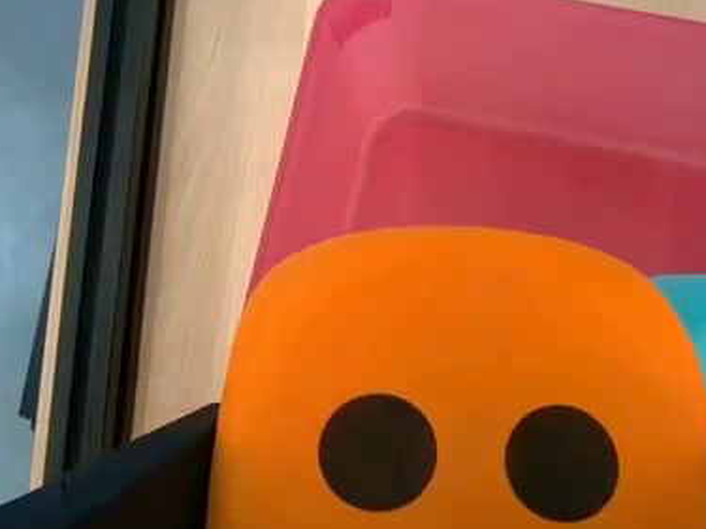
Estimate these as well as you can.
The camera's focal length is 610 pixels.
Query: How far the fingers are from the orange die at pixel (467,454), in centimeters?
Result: Approximately 2.3 centimeters.
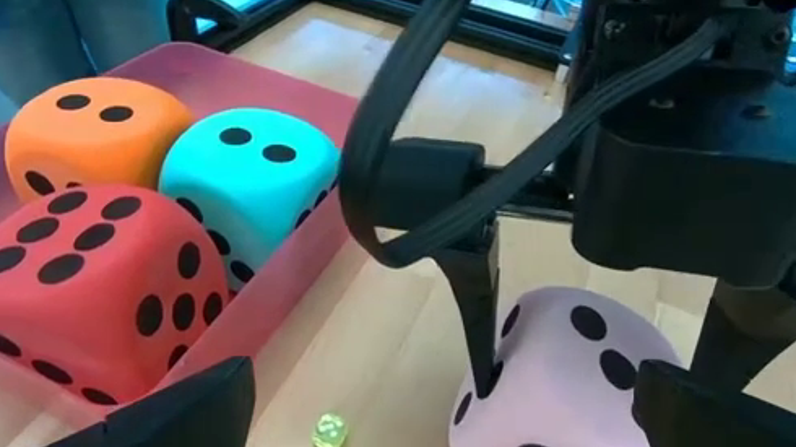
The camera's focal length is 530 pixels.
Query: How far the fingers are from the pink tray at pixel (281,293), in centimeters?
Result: Approximately 18.9 centimeters.
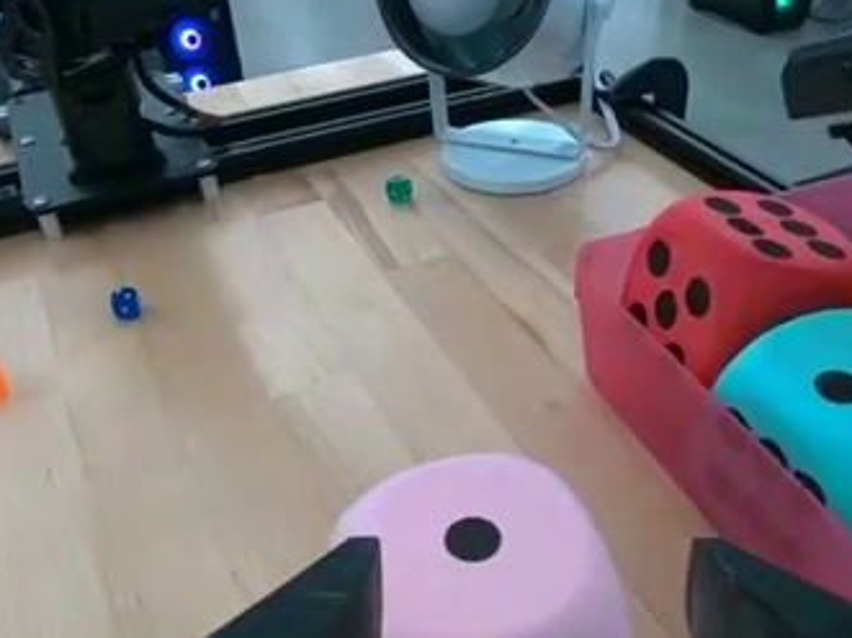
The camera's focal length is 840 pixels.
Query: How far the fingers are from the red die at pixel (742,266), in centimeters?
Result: Approximately 22.6 centimeters.
